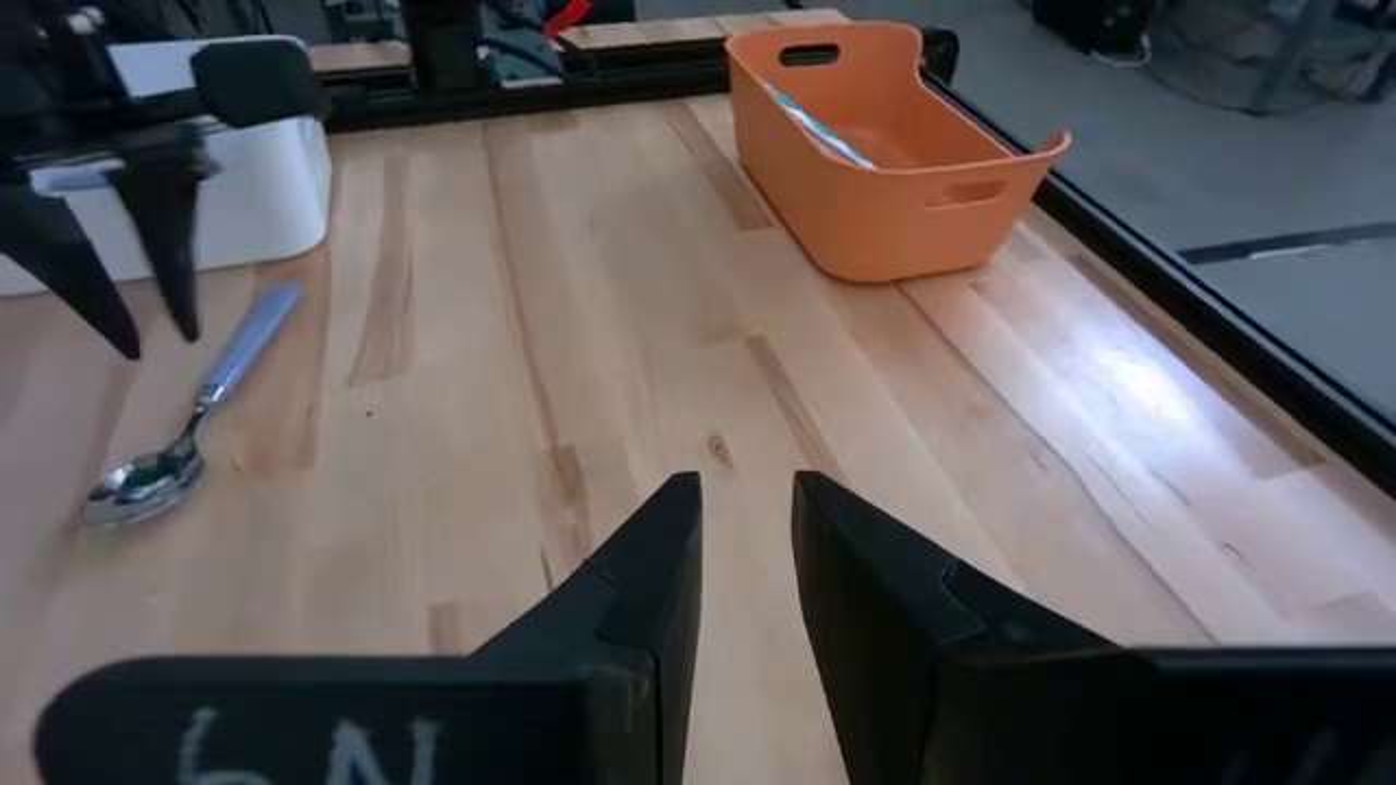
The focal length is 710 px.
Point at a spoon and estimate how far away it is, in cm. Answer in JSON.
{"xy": [147, 482], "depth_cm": 29.0}
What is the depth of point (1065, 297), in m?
0.405
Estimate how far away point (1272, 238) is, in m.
2.027
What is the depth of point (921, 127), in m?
0.488
